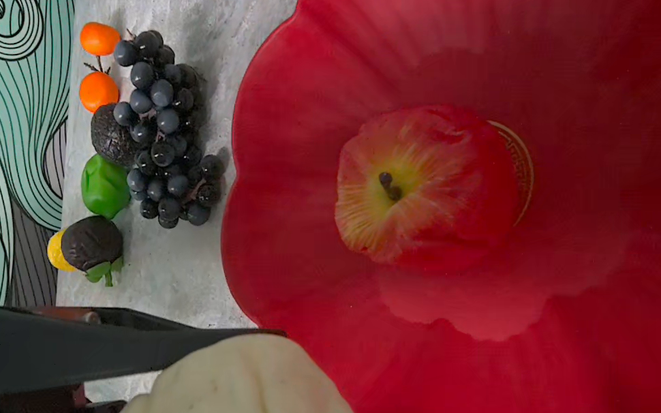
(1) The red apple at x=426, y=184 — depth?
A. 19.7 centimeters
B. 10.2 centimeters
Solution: A. 19.7 centimeters
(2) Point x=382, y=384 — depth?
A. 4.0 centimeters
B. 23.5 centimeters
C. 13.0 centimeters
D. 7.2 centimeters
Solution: B. 23.5 centimeters
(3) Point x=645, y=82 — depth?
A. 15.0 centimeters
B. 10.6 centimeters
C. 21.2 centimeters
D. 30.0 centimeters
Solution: C. 21.2 centimeters
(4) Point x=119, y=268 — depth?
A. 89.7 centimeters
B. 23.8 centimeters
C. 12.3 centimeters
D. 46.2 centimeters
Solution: D. 46.2 centimeters
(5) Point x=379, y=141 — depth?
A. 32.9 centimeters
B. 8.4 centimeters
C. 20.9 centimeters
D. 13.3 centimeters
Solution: C. 20.9 centimeters
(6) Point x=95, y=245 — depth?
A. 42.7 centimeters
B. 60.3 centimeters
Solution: A. 42.7 centimeters
